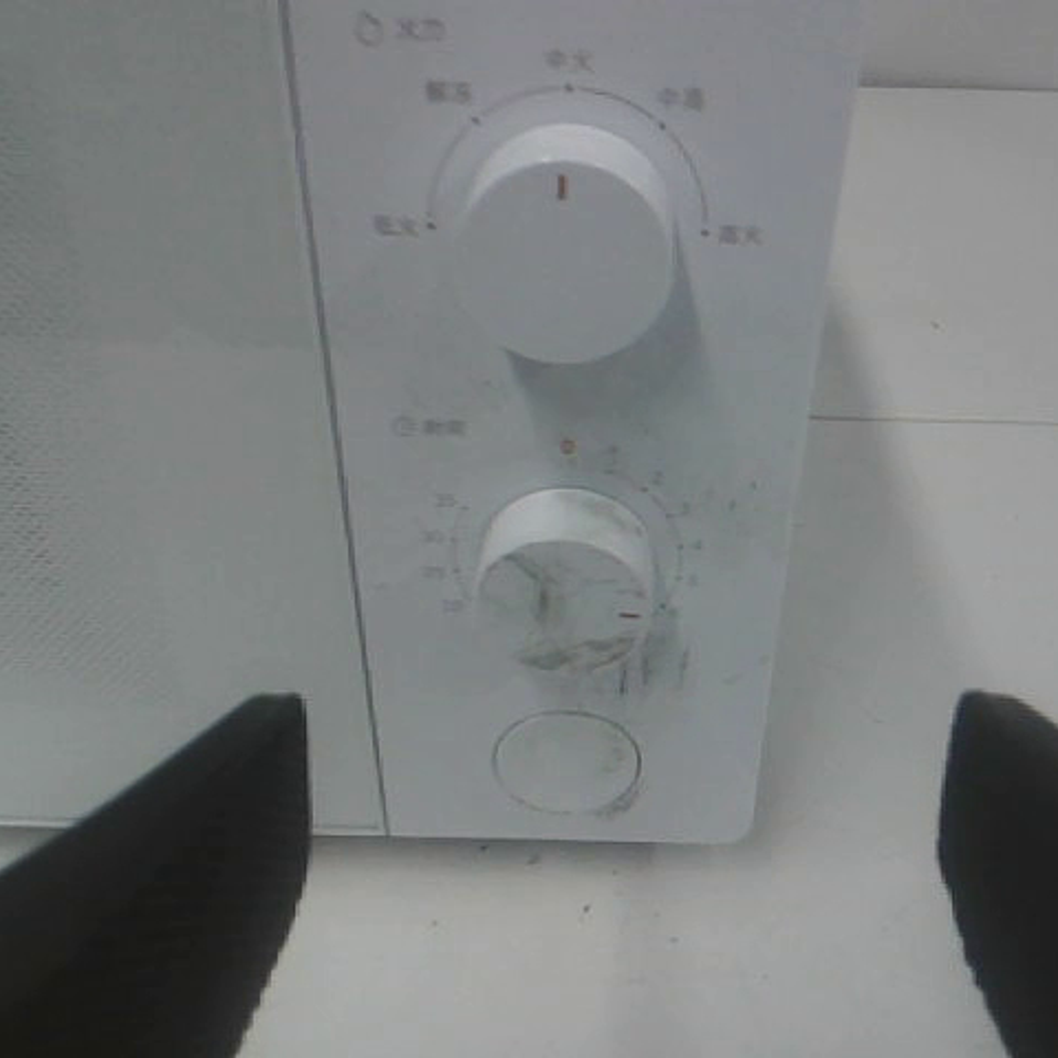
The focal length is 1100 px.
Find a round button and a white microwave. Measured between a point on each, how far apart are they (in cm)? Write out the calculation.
Round button: pixel (558, 761), depth ~ 26.7 cm
White microwave: pixel (373, 331), depth ~ 20.6 cm
Difference in the image plane ~ 10.0 cm
Depth difference = 26.7 - 20.6 = 6.1 cm
Straight-line distance = sqrt(difference in the image plane**2 + depth difference**2) = sqrt(10.0**2 + 6.1**2) = 11.7 cm
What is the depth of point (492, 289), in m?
0.183
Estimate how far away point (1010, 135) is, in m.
0.912
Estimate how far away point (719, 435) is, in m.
0.216
